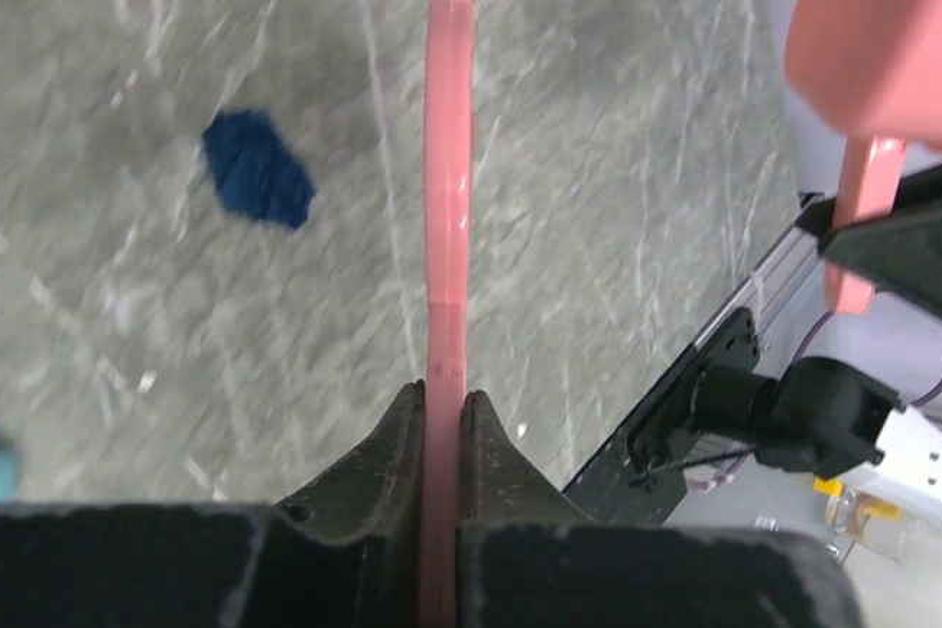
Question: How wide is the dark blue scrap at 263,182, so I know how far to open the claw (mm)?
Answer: 38

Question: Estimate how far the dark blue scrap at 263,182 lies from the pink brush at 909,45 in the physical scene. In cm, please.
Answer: 24.7

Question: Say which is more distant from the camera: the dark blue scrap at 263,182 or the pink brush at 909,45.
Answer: dark blue scrap

